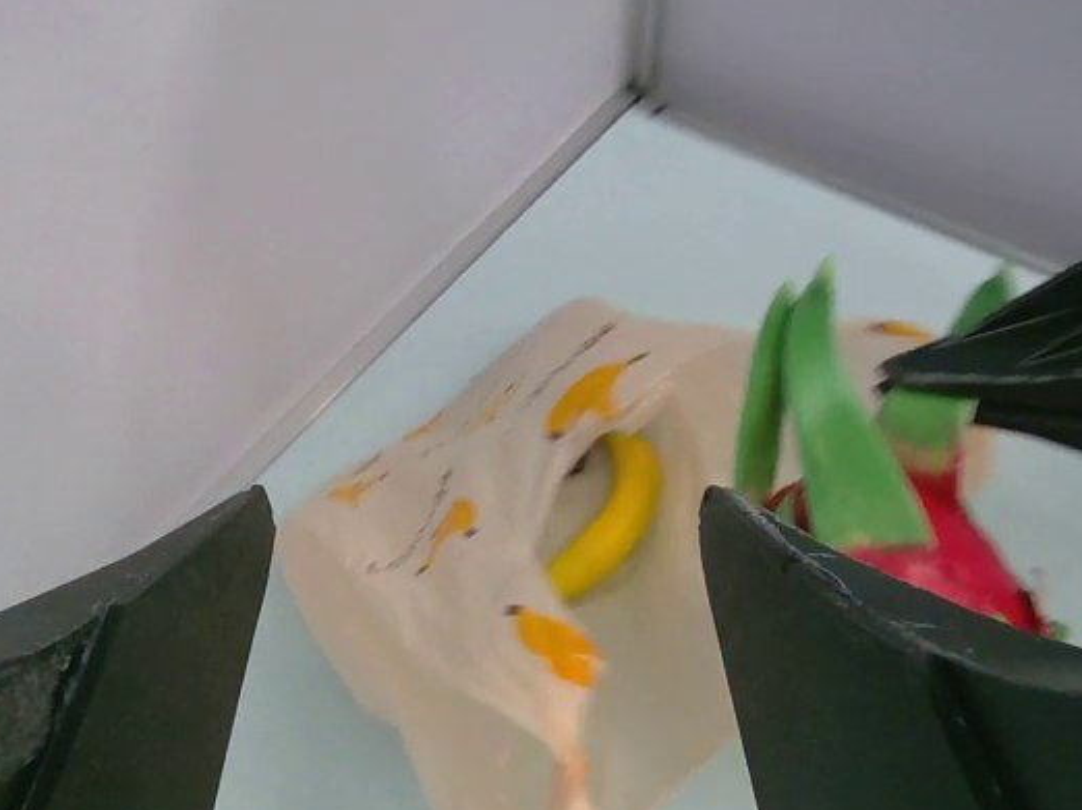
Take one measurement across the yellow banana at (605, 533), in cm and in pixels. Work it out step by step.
Real size ≈ 13.3 cm
Opposite edges: (579, 596), (645, 439)
Size in the image = √((645 - 579)² + (596 - 439)²) = 170 px
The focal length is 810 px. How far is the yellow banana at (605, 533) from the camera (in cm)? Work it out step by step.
Distance from the camera = focal length × real size / size in the image = 810 × 13.3 / 170 = 63.4 cm
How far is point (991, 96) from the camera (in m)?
0.711
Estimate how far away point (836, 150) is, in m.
0.840
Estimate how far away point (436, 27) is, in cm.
61.9
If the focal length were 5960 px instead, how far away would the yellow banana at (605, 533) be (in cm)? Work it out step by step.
Distance from the camera = focal length × real size / size in the image = 5960 × 13.3 / 170 = 466.3 cm
